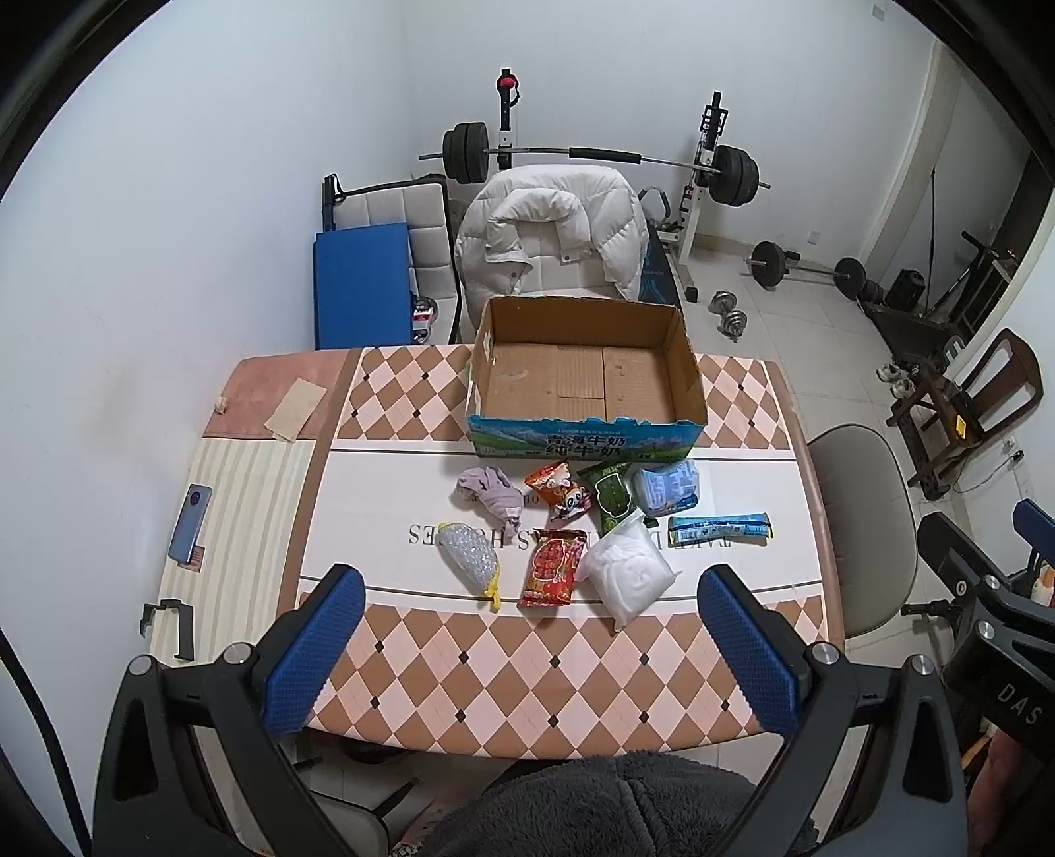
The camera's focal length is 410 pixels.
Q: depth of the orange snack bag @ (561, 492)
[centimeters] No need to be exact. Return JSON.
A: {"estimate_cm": 58}
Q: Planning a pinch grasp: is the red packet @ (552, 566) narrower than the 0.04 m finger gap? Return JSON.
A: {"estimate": false}
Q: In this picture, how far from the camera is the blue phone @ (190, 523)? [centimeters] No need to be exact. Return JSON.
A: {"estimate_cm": 58}
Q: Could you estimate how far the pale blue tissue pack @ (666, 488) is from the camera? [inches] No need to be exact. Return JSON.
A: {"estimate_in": 23}
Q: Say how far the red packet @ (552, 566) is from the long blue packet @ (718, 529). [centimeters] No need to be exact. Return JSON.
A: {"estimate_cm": 28}
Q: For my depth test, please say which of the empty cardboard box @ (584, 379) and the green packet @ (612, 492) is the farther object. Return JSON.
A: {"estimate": "empty cardboard box"}
